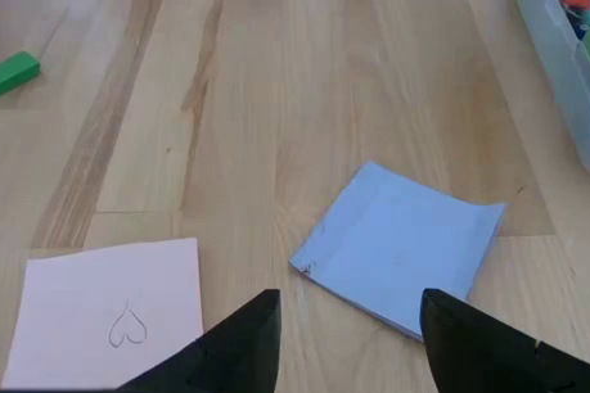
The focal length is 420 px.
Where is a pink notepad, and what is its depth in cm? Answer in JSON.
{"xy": [109, 321], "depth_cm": 17.0}
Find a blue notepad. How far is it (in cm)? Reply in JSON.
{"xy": [399, 244], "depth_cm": 19.6}
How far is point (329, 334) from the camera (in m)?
0.178
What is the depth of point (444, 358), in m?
0.091
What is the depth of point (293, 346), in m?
0.176
